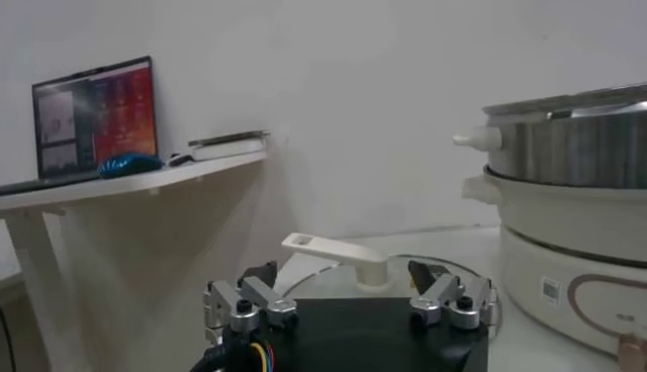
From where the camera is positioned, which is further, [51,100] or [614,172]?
[51,100]

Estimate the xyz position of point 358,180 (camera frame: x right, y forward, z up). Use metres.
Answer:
(0.070, 0.711, 0.016)

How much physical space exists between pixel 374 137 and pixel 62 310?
0.918m

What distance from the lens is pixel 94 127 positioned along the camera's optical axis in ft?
2.765

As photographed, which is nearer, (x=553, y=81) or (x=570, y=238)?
(x=570, y=238)

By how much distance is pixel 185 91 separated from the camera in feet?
2.599

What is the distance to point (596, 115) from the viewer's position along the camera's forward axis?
242 millimetres

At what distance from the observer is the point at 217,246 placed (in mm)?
852

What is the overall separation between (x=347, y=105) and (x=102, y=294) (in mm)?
945

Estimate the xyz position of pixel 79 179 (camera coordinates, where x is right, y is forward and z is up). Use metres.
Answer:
(-0.444, 0.594, 0.015)

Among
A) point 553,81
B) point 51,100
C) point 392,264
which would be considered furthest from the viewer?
point 51,100

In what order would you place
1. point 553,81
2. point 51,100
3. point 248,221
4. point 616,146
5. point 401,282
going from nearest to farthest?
point 616,146 < point 401,282 < point 553,81 < point 248,221 < point 51,100

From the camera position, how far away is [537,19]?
56.7 centimetres

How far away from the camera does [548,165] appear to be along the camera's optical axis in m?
0.279

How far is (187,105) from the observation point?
0.797 meters

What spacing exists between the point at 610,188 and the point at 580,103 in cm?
6.7

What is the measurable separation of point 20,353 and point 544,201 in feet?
4.842

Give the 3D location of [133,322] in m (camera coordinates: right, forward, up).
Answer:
(-0.581, 1.000, -0.410)

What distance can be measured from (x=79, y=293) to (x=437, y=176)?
3.720ft

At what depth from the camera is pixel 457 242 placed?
59.9 cm

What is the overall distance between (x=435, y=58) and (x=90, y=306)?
3.974ft

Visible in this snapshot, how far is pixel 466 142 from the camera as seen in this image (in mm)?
351

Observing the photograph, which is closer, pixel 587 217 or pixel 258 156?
pixel 587 217
